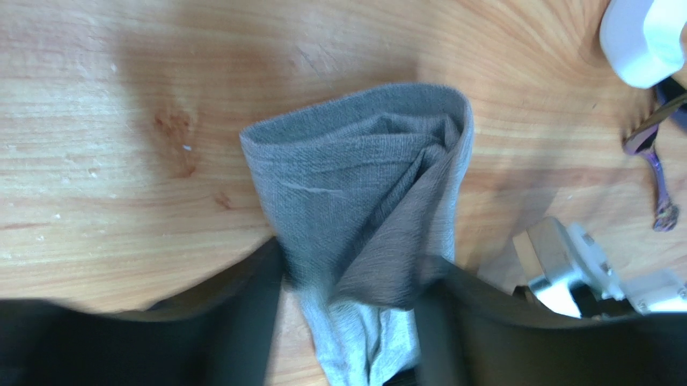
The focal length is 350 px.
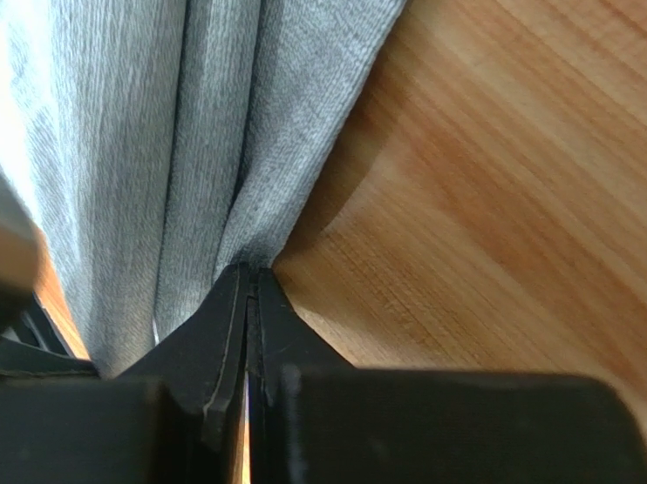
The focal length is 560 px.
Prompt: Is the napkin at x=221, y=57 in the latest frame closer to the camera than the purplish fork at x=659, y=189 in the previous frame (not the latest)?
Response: yes

